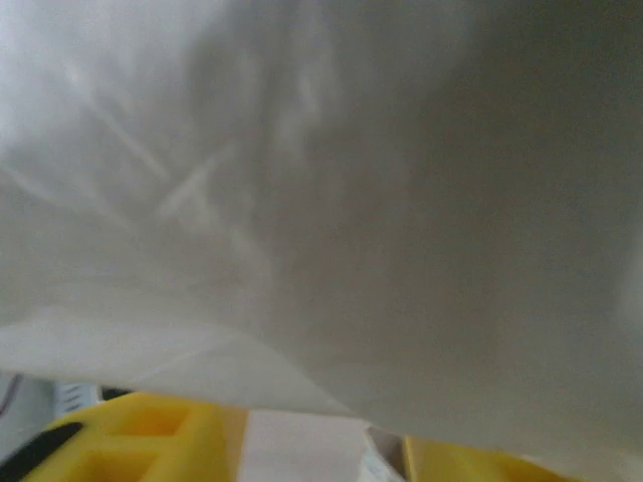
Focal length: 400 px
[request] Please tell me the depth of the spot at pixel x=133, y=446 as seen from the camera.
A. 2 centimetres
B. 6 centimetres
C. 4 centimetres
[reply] B. 6 centimetres
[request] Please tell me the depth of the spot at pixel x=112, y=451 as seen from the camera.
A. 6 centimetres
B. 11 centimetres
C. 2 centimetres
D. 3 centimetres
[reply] A. 6 centimetres
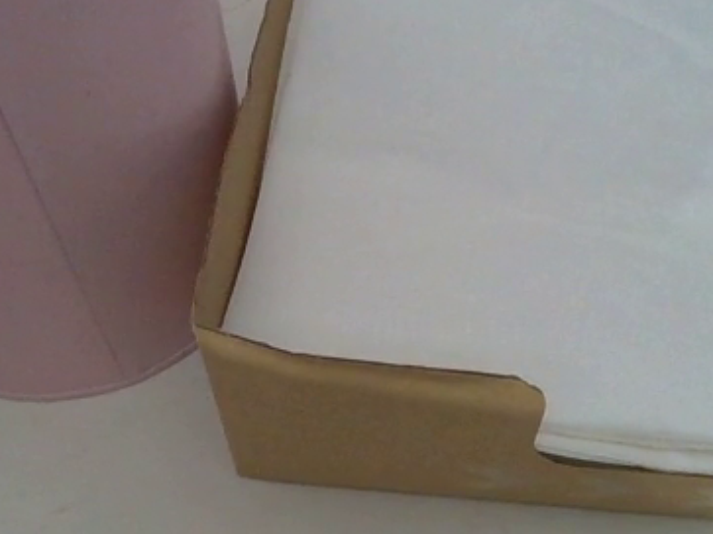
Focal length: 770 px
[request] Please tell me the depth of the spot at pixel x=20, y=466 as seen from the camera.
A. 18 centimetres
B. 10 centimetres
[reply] A. 18 centimetres
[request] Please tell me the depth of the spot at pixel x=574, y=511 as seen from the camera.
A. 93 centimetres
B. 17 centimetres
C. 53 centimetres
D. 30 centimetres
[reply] B. 17 centimetres
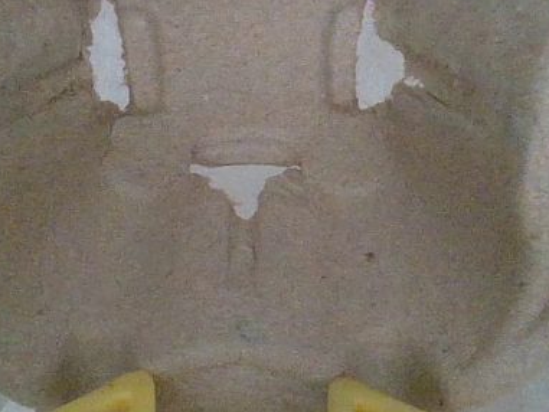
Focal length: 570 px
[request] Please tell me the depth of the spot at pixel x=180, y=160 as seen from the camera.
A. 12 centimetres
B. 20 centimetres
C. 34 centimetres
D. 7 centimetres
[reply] A. 12 centimetres
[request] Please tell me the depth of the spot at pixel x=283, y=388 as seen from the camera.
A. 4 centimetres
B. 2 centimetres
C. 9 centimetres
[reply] C. 9 centimetres
